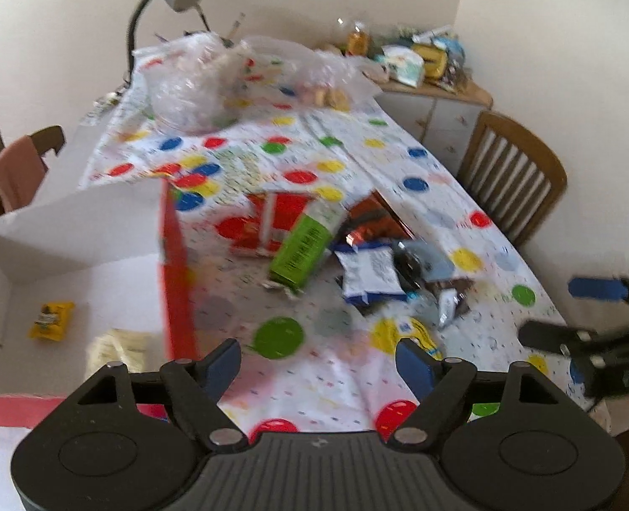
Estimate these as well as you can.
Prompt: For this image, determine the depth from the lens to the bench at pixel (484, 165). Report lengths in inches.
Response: ~42.9 inches

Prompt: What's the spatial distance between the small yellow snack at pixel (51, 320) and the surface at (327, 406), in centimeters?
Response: ~30.5 centimeters

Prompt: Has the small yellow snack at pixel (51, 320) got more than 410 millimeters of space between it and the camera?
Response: no

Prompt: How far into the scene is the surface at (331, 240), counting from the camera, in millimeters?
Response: ~345 millimeters

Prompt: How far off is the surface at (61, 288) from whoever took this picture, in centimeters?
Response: ~29.8 centimeters

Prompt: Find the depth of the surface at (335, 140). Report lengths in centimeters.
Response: ~59.5 centimeters

